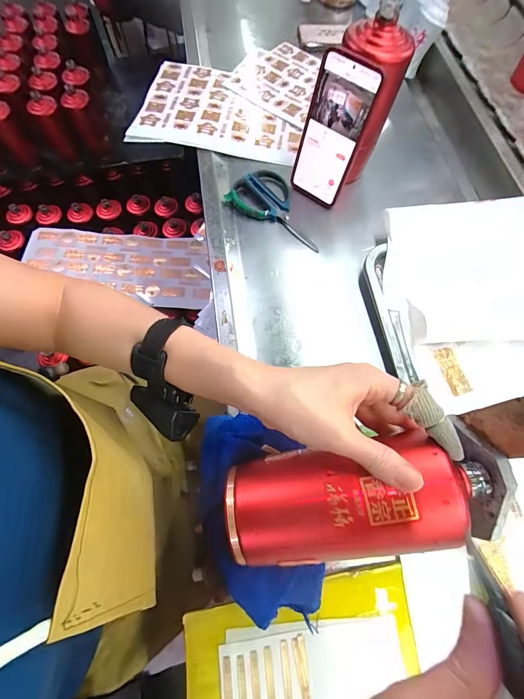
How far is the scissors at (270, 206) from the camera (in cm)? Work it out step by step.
Edge pixels: (223, 200), (318, 249)
Physical span across the line of sight ≈ 15.9 cm
Apparent span = sqrt((318 - 223)^2 + (249 - 200)^2) = 107 px
Focal length ≈ 320 px
Depth = focal length * physical span / apparent span = 320 * 15.9 / 107 = 47.6 cm
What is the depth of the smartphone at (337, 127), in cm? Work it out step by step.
Edge pixels: (357, 55), (310, 199)
Physical span across the line of sight ≈ 20.3 cm
Apparent span = sqrt((357 - 310)^2 + (199 - 55)^2) = 151 px
Depth = focal length * physical span / apparent span = 320 * 20.3 / 151 = 43.0 cm
